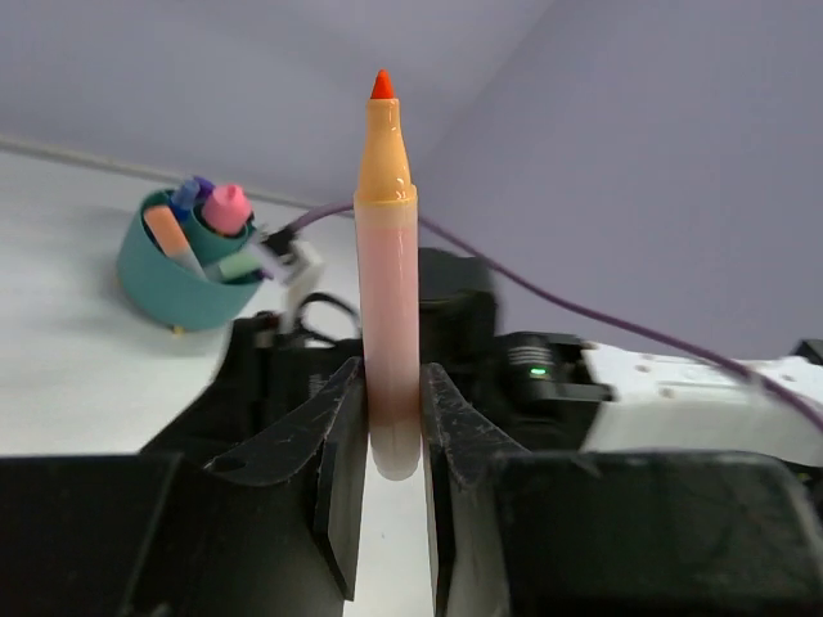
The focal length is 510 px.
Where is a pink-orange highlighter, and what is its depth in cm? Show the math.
Position in the image: (387, 193)
Endpoints: (359, 276), (417, 275)
Span in the image = √((417 − 359)² + (276 − 275)²) = 58 px
Actual span ≈ 1.3 cm
Distance from the camera = focal length × actual span / span in the image = 510 × 1.3 / 58 = 11.4 cm
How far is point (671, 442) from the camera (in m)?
0.325
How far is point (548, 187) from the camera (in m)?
0.866
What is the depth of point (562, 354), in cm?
32.7
